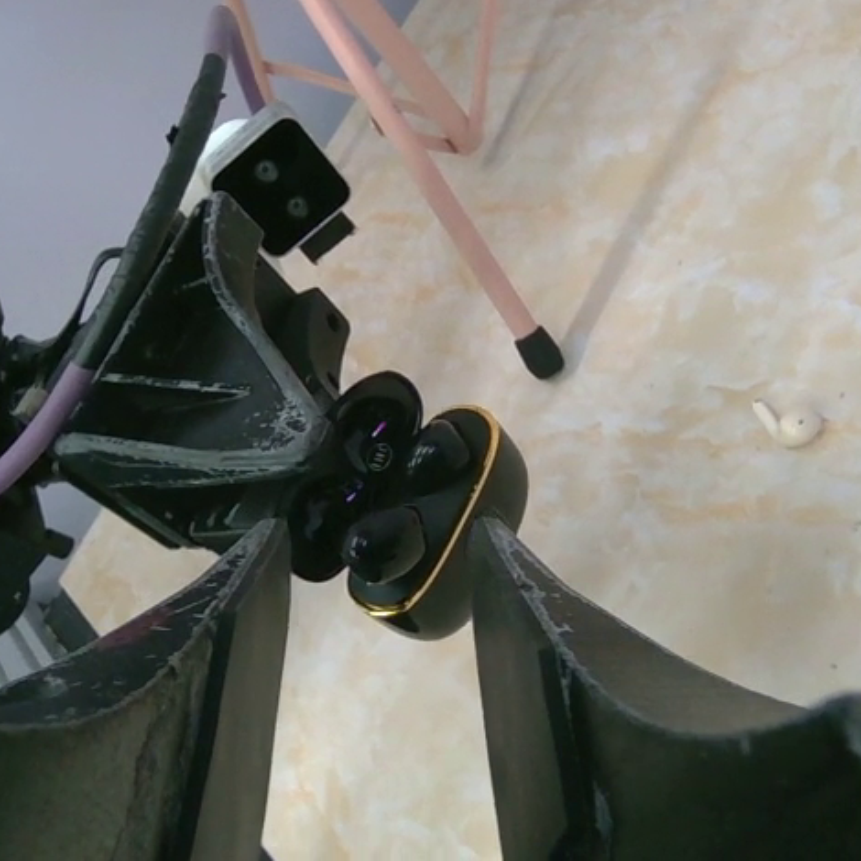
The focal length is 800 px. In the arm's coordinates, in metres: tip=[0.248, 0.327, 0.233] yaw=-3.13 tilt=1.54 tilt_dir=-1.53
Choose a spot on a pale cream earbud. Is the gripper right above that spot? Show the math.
Pale cream earbud: at (797, 425)
Going straight down, the gripper lands at: (742, 777)
Offset right in the image ≈ 0.060 m
Offset up in the image ≈ 0.125 m
Image right, in the arm's axes = (cos(yaw), sin(yaw)) = (cos(-3.13), sin(-3.13)) = (-1.000, -0.012)
Image up, in the arm's axes = (-sin(yaw), cos(yaw)) = (0.012, -1.000)
Move = offset right × image right + offset up × image up = 0.060 × (-1.000, -0.012) + 0.125 × (0.012, -1.000) = (-0.058, -0.126) m
Target = tip + move = (0.248, 0.327) + (-0.058, -0.126) = (0.190, 0.201) m
Length of the move = √((-0.058)² + (-0.126)²) = 0.139 m
Lined up (within 0.02 m)? 0.139 ≥ 0.02, so no
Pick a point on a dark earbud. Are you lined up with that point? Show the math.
Dark earbud: at (381, 544)
Going straight down, the gripper lands at: (742, 777)
Offset right in the image ≈ -0.008 m
Offset up in the image ≈ 0.006 m
Image right, in the arm's axes = (cos(yaw), sin(yaw)) = (cos(-3.13), sin(-3.13)) = (-1.000, -0.012)
Image up, in the arm's axes = (-sin(yaw), cos(yaw)) = (0.012, -1.000)
Move = offset right × image right + offset up × image up = -0.008 × (-1.000, -0.012) + 0.006 × (0.012, -1.000) = (0.008, -0.006) m
Target = tip + move = (0.248, 0.327) + (0.008, -0.006) = (0.256, 0.321) m
Length of the move = √(0.008² + (-0.006)²) = 0.010 m
Lined up (within 0.02 m)? 0.010 < 0.02, so yes
